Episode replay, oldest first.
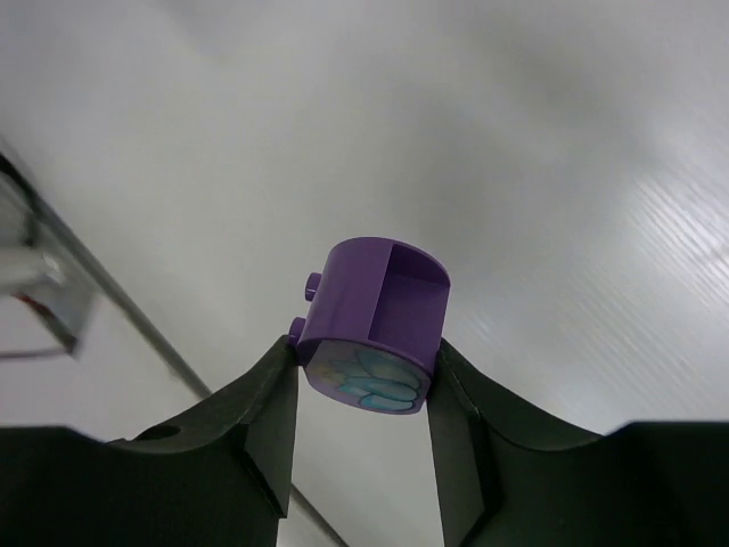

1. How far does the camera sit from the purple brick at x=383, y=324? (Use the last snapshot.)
About 122 mm
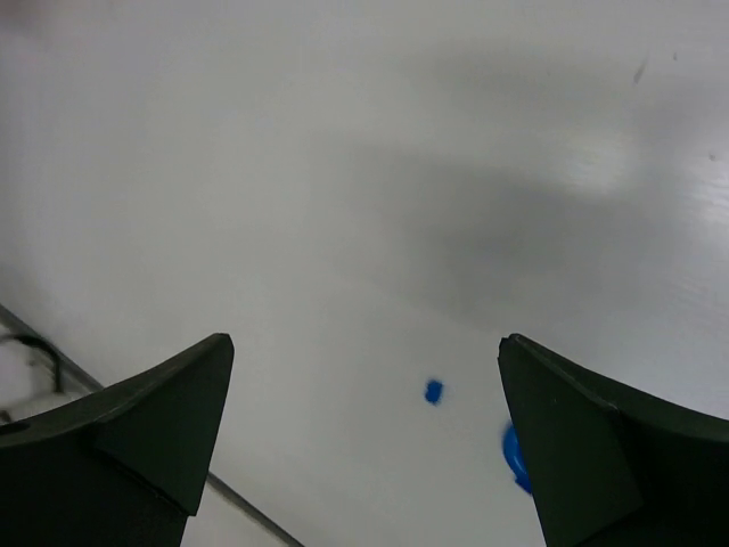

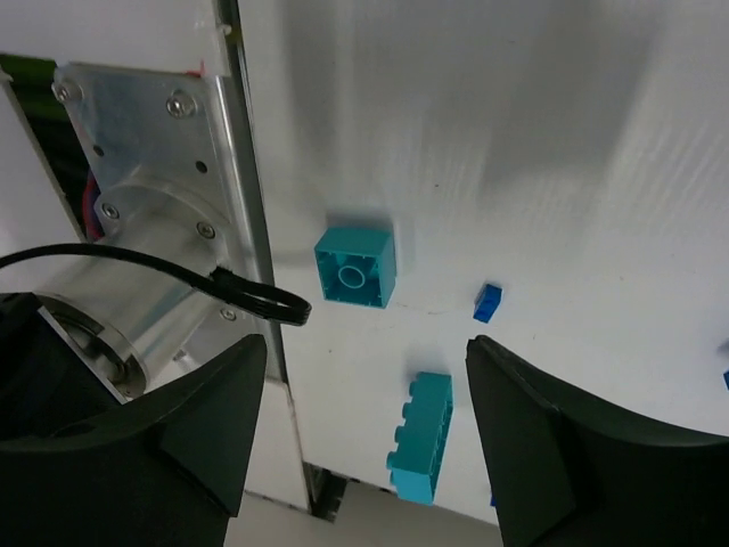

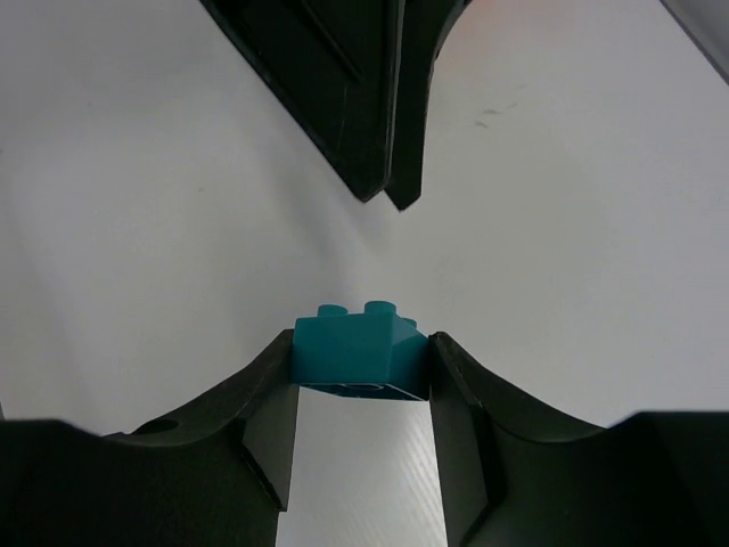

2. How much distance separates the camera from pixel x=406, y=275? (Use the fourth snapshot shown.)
About 374 mm
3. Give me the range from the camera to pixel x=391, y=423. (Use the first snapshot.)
About 373 mm
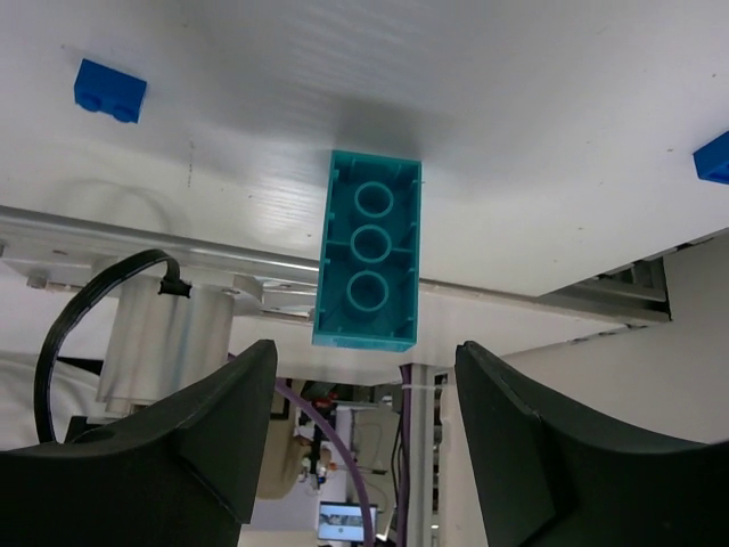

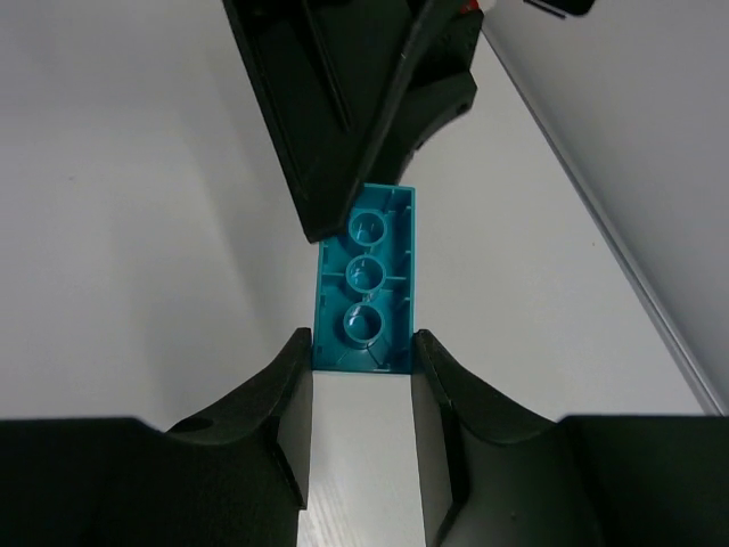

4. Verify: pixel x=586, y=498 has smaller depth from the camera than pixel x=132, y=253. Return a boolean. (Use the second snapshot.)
True
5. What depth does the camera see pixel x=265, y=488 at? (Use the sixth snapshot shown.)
About 73 mm
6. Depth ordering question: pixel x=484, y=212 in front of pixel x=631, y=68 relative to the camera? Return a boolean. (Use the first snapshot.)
False
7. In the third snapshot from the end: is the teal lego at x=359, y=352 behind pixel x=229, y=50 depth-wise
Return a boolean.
False
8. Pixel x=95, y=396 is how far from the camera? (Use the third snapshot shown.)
About 167 mm
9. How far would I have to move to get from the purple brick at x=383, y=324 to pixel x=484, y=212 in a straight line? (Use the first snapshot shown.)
About 192 mm
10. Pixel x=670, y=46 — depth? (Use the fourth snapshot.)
About 432 mm
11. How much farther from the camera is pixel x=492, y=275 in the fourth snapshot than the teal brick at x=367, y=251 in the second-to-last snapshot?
227 mm
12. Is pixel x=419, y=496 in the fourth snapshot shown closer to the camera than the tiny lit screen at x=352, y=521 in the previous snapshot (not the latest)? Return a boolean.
True
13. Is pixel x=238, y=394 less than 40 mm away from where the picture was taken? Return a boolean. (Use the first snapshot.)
False
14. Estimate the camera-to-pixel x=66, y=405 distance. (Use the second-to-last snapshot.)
About 774 mm
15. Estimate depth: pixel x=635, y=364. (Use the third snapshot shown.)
About 214 mm
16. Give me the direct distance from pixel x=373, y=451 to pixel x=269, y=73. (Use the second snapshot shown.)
About 324 mm
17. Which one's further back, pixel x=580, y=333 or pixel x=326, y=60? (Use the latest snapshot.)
Pixel x=580, y=333
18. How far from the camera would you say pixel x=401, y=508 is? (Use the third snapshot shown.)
About 438 mm
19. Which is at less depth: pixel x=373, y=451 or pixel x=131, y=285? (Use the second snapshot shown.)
Pixel x=373, y=451
